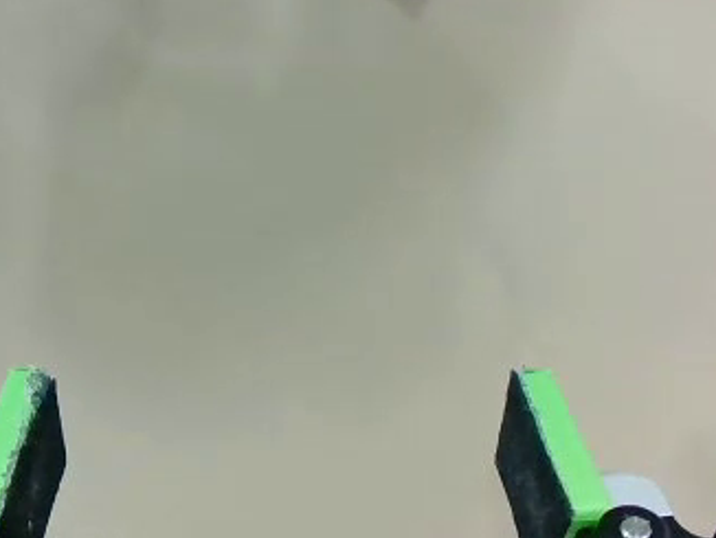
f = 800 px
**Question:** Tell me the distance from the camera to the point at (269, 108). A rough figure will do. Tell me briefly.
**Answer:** Approximately 41 cm.

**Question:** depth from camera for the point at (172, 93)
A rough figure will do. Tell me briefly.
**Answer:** 41 cm.

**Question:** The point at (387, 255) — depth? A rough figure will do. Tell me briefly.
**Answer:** 38 cm.

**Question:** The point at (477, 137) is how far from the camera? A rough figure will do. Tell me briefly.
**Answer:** 40 cm, roughly.

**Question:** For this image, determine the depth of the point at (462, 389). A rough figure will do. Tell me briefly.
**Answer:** 36 cm.

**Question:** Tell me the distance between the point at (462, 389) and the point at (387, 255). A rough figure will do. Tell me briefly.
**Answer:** Approximately 7 cm.

